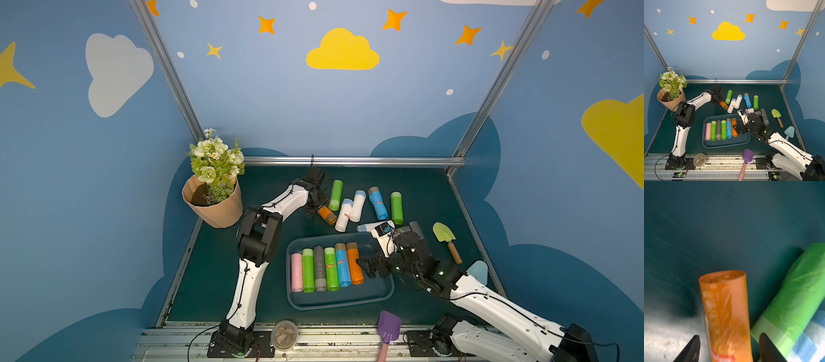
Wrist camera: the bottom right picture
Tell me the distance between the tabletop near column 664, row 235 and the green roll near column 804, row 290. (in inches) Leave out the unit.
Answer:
5.9
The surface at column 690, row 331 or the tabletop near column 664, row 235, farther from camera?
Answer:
surface at column 690, row 331
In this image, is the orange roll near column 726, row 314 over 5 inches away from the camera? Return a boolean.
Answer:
False
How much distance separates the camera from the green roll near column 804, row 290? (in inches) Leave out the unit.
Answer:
4.6
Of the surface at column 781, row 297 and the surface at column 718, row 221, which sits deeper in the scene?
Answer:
surface at column 781, row 297
